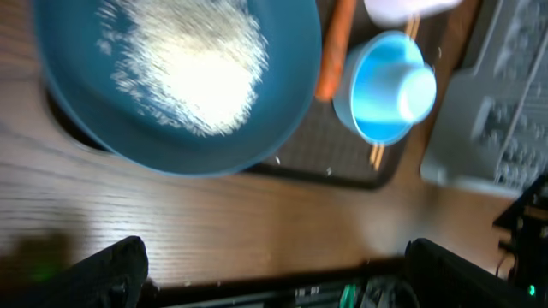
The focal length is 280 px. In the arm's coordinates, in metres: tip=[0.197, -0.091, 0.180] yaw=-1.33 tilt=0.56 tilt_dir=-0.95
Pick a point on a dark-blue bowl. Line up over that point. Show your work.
Dark-blue bowl: at (174, 152)
Going straight down, the gripper lands at: (173, 148)
Gap right in the image ≈ 0.000 m
Gap up in the image ≈ -0.004 m
Image right, in the arm's axes = (cos(yaw), sin(yaw)) = (cos(-1.33), sin(-1.33)) = (0.238, -0.971)
Image up, in the arm's axes = (-sin(yaw), cos(yaw)) = (0.971, 0.238)
Move = gap right × image right + gap up × image up = 0.000 × (0.238, -0.971) + (-0.004) × (0.971, 0.238) = (-0.004, -0.001) m
Goal = tip + move = (0.197, -0.091) + (-0.004, -0.001) = (0.193, -0.092) m
Distance to move = √((-0.004)² + (-0.001)²) = 0.004 m
Lined up before the move (within 0.02 m)? 0.004 < 0.02, so yes
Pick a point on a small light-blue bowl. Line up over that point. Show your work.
Small light-blue bowl: at (390, 47)
Going straight down, the gripper lands at: (173, 148)
Gap right in the image ≈ 0.232 m
Gap up in the image ≈ 0.093 m
Image right, in the arm's axes = (cos(yaw), sin(yaw)) = (cos(-1.33), sin(-1.33)) = (0.238, -0.971)
Image up, in the arm's axes = (-sin(yaw), cos(yaw)) = (0.971, 0.238)
Move = gap right × image right + gap up × image up = 0.232 × (0.238, -0.971) + 0.093 × (0.971, 0.238) = (0.146, -0.203) m
Goal = tip + move = (0.197, -0.091) + (0.146, -0.203) = (0.343, -0.294) m
Distance to move = √(0.146² + (-0.203)²) = 0.250 m
Lined up before the move (within 0.02 m)? 0.250 ≥ 0.02, so no
